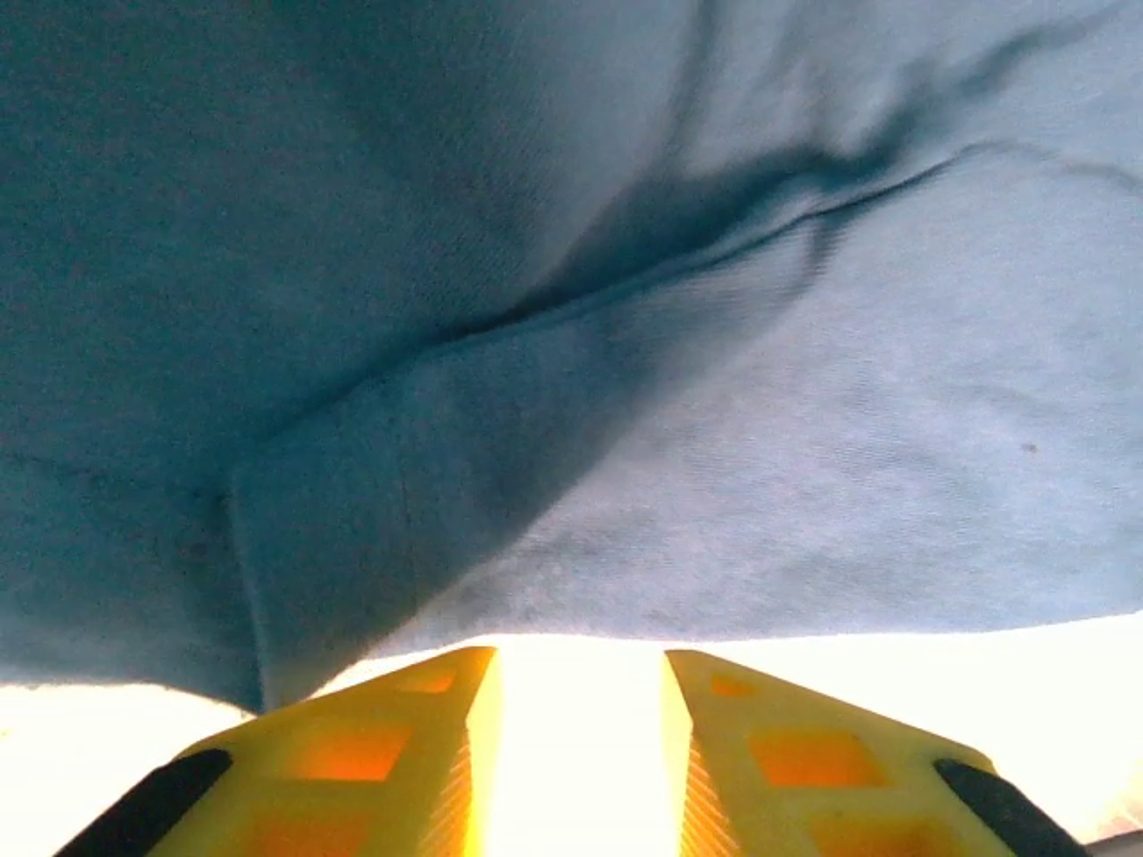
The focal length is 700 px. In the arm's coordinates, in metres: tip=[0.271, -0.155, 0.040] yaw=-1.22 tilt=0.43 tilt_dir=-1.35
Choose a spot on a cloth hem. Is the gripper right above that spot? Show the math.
Cloth hem: pixel (715, 607)
Spot straight below the gripper: (518, 569)
Offset right in the image ≈ 0.040 m
Offset up in the image ≈ -0.024 m
Image right, in the arm's axes = (cos(yaw), sin(yaw)) = (cos(-1.22), sin(-1.22)) = (0.344, -0.939)
Image up, in the arm's axes = (-sin(yaw), cos(yaw)) = (0.939, 0.344)
Move = offset right × image right + offset up × image up = 0.040 × (0.344, -0.939) + (-0.024) × (0.939, 0.344) = (-0.009, -0.046) m
Target = tip + move = (0.271, -0.155) + (-0.009, -0.046) = (0.262, -0.201) m
Distance to move = √((-0.009)² + (-0.046)²) = 0.047 m
Lined up (within 0.02 m)? 0.047 ≥ 0.02, so no
